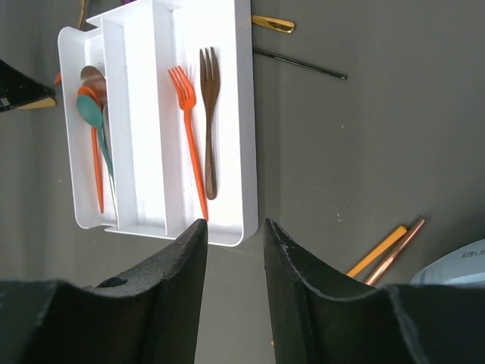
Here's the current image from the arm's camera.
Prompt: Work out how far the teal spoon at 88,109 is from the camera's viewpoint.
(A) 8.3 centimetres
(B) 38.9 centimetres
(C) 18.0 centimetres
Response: B

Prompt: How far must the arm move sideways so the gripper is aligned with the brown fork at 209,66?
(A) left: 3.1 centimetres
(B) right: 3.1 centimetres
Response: A

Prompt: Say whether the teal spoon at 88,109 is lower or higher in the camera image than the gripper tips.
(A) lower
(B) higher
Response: B

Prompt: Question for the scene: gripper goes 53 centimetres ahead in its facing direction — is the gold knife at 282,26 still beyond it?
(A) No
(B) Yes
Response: A

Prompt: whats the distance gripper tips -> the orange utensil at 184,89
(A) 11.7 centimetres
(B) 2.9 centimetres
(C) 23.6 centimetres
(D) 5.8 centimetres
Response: C

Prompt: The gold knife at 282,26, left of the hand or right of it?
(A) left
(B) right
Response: B

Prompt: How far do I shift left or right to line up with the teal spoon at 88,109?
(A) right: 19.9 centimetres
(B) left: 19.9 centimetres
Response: B

